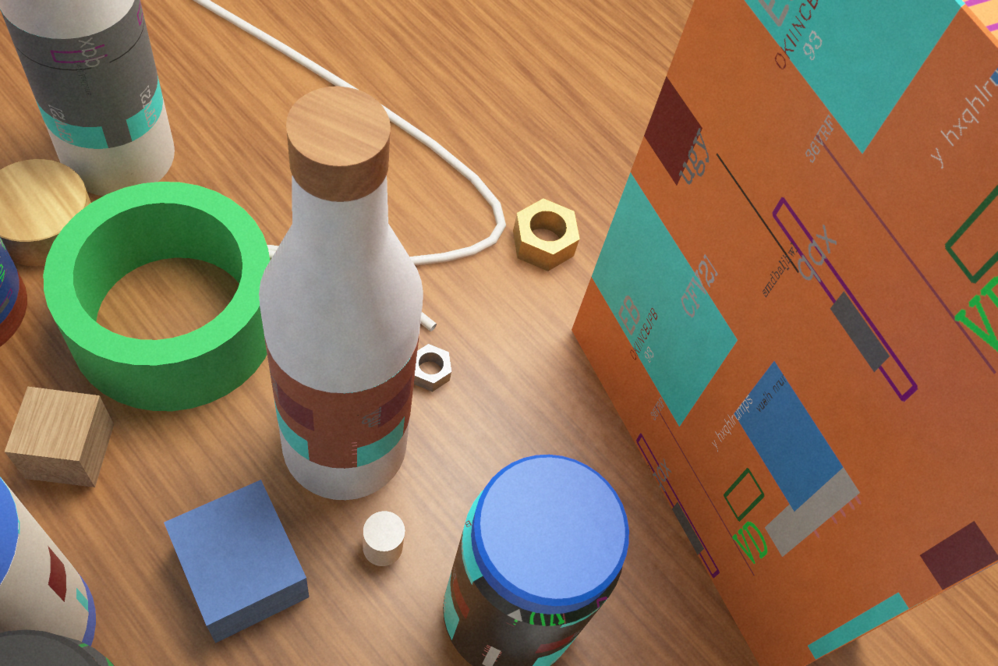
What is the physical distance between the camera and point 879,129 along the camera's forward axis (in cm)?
28.6

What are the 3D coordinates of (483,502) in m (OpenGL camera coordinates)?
(-0.006, -0.060, -0.361)

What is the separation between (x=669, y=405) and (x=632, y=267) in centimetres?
6.6

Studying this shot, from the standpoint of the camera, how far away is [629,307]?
1.537 feet

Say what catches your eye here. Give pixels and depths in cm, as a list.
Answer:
- cap (383,538): 45.1 cm

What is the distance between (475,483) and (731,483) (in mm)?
126

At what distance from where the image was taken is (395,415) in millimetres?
424

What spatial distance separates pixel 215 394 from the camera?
49.3cm

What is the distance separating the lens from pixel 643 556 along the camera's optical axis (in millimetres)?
486

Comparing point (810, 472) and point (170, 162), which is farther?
point (170, 162)

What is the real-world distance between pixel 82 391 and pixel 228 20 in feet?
0.833

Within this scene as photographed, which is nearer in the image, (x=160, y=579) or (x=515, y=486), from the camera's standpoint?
(x=515, y=486)

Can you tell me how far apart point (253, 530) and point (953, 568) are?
10.81 inches

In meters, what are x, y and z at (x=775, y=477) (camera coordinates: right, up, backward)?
(0.108, -0.057, -0.399)

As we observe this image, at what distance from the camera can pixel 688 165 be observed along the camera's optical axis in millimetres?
383

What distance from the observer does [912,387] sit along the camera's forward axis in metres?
0.308

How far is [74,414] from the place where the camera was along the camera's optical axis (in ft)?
1.483

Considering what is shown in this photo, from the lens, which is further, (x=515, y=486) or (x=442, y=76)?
(x=442, y=76)
